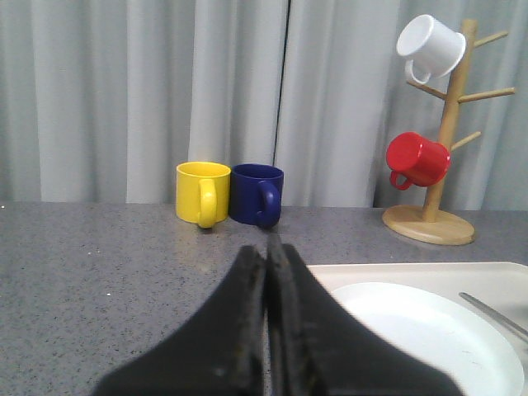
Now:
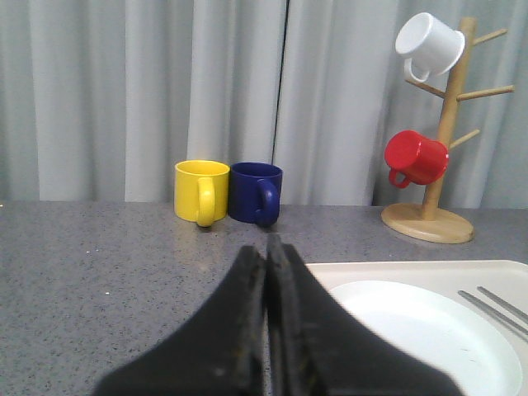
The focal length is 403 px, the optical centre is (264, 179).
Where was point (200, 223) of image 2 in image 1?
[202, 225]
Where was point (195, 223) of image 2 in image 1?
[196, 225]
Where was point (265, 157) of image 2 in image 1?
[266, 158]
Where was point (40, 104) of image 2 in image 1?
[42, 105]
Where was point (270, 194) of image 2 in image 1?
[271, 195]
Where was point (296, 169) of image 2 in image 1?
[297, 171]
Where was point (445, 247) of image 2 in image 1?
[447, 249]
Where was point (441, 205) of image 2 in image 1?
[442, 206]
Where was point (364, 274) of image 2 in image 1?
[365, 276]
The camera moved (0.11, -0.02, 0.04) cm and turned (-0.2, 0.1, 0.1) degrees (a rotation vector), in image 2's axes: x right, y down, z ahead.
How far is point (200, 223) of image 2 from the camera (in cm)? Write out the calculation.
In image 1: (202, 225)
Lens distortion: small
With the camera's turn undone = (202, 225) rotated by (0.2, -0.1, -0.1) degrees = (201, 224)
Parallax in x = 201 - 200 = 1 px, too small to triangulate
Estimated depth ~ 60.9 cm
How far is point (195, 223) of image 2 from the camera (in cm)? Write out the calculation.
In image 1: (196, 225)
Lens distortion: small
With the camera's turn undone = (196, 225) rotated by (0.2, -0.1, -0.1) degrees = (195, 224)
Parallax in y = 224 - 223 = 1 px, too small to triangulate
Estimated depth ~ 63.5 cm
